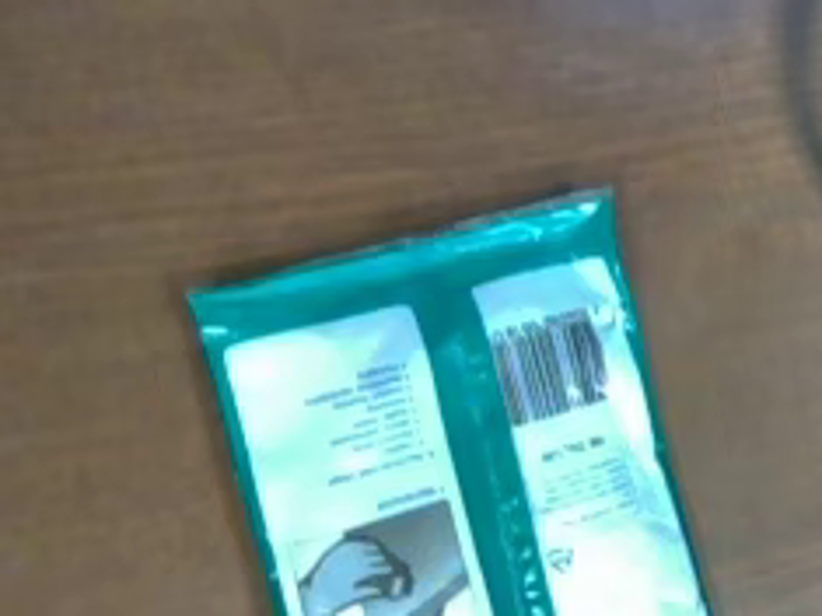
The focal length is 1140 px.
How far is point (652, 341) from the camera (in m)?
0.393
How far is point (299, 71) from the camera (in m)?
0.382
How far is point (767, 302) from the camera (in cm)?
40.4
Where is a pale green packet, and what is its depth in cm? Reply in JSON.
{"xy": [431, 376], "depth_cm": 36.1}
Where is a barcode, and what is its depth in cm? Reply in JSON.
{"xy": [547, 351], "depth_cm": 37.1}
